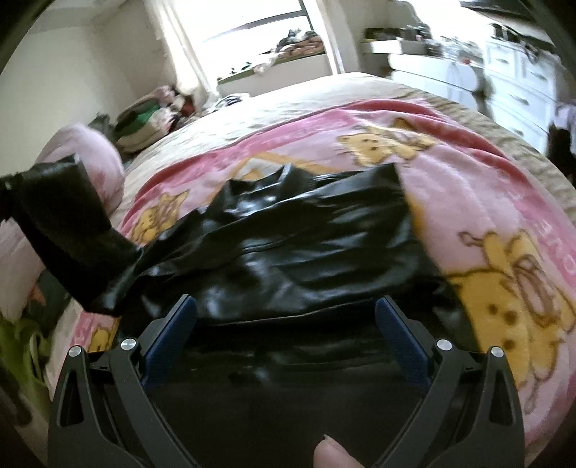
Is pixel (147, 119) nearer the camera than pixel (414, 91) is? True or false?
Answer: false
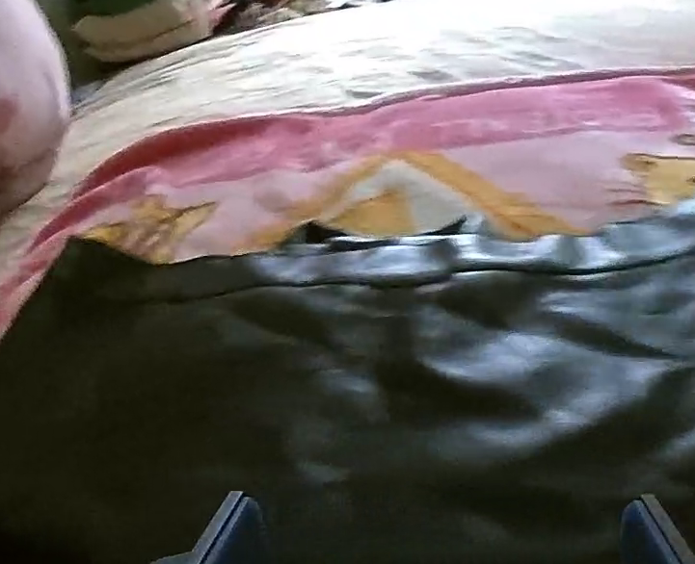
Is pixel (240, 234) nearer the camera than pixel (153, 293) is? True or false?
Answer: false
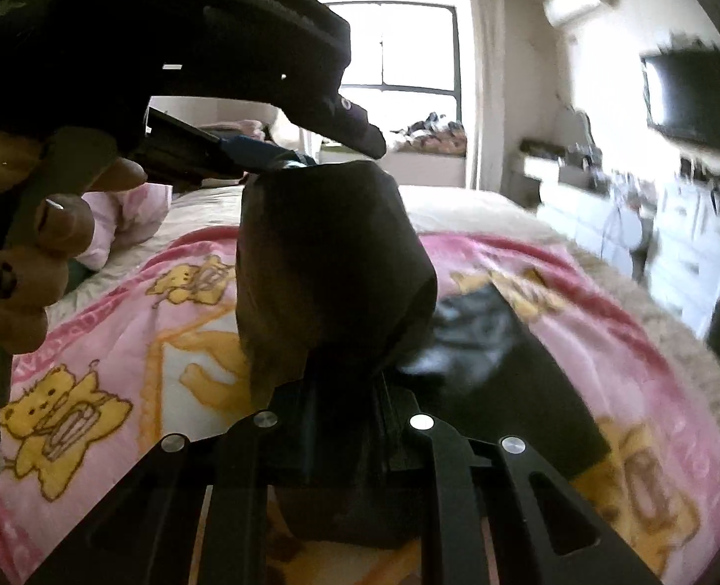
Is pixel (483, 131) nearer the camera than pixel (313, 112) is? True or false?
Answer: false
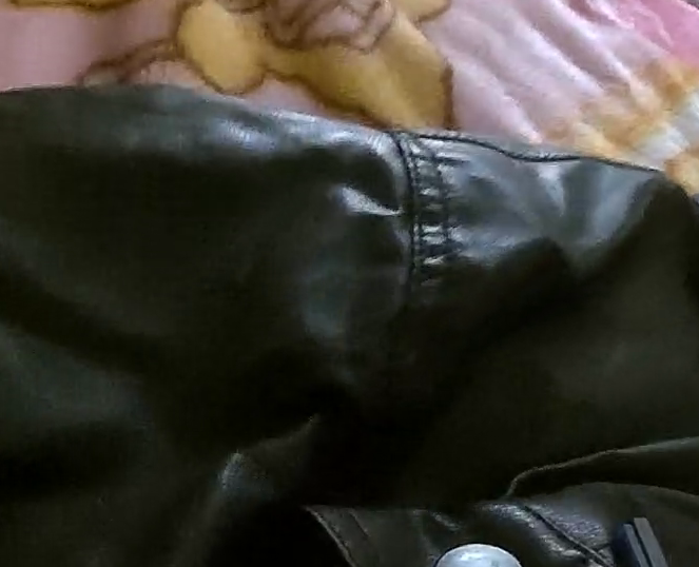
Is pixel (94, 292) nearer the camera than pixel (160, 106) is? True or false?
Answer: true
